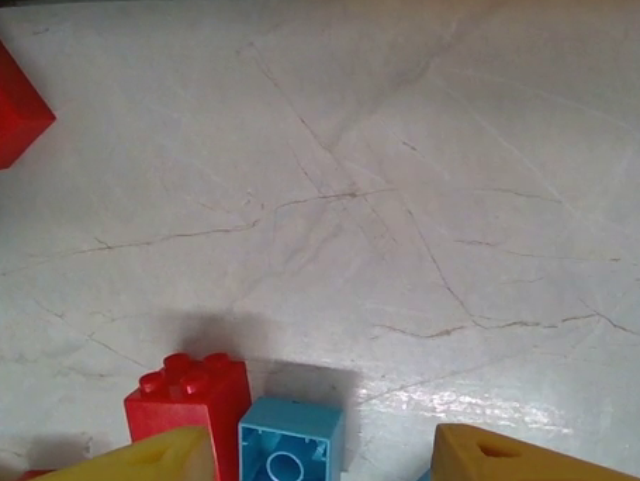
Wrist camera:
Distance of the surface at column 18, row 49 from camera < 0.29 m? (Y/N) Y
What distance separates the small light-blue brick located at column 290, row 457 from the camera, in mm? 184
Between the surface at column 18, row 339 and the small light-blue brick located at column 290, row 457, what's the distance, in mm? 128
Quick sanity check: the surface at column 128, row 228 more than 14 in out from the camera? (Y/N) N
